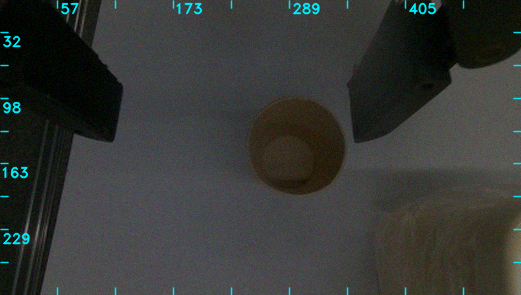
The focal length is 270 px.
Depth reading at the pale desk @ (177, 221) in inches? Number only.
10.1
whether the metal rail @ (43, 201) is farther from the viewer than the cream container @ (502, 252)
yes
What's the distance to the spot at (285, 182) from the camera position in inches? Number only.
10.3
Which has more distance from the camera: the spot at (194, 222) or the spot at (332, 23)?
spot at (332, 23)
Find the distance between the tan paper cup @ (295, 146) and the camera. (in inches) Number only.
10.6
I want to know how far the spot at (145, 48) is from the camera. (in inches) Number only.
11.6
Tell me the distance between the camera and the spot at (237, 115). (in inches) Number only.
11.0
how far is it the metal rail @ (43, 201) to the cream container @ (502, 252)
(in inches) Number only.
50.0
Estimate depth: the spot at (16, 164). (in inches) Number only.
40.0
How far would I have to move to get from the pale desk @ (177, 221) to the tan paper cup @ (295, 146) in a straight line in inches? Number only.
5.4
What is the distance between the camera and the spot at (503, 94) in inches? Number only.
11.0
